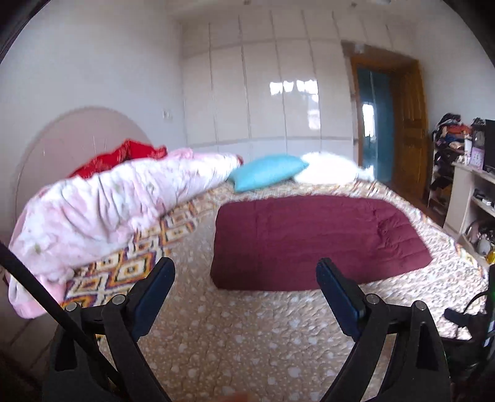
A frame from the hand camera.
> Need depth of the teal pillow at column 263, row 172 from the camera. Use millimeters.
Roughly 996 millimeters.
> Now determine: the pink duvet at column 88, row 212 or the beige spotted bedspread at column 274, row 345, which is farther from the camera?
The pink duvet lies farther out.
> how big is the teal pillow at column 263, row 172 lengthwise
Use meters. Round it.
It measures roughly 0.40 meters.
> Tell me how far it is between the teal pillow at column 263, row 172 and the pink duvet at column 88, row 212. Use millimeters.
Roughly 830 millimeters.
